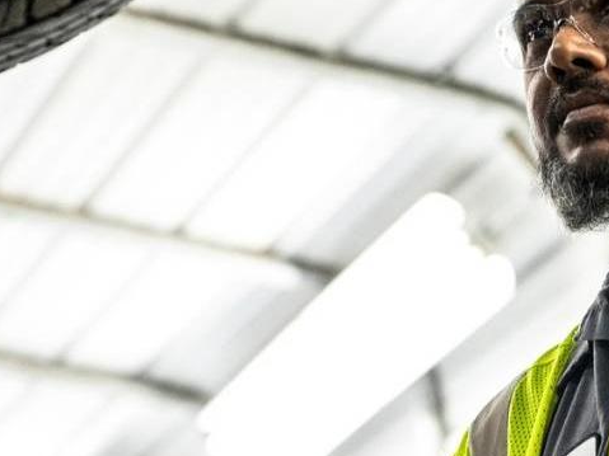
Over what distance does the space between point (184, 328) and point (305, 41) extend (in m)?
2.06

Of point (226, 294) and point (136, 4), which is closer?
point (136, 4)

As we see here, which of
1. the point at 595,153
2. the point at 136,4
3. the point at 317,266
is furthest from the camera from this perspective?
the point at 317,266

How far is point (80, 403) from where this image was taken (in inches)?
407

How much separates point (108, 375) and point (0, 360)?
0.45 m

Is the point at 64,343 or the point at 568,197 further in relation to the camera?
the point at 64,343

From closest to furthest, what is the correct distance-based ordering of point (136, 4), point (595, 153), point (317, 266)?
point (595, 153)
point (136, 4)
point (317, 266)

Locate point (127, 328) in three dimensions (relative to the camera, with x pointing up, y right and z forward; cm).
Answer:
(-40, -71, 977)

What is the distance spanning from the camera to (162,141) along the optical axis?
846cm

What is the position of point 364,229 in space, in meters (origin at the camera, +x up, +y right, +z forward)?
(0.00, 0.22, 8.80)

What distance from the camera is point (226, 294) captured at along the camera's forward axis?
936 cm

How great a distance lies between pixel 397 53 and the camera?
26.2 feet

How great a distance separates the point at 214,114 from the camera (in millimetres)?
8301

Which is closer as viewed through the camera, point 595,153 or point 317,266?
point 595,153

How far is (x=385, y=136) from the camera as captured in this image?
27.2ft

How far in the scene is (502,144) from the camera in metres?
8.13

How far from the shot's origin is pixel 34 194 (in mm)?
8862

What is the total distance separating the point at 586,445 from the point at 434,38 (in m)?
5.56

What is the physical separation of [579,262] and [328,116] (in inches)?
39.2

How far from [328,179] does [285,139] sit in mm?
242

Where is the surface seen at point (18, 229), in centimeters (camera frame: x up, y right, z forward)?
(0, -106, 905)

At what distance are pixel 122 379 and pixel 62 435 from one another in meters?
0.63

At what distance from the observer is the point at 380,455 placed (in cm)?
951
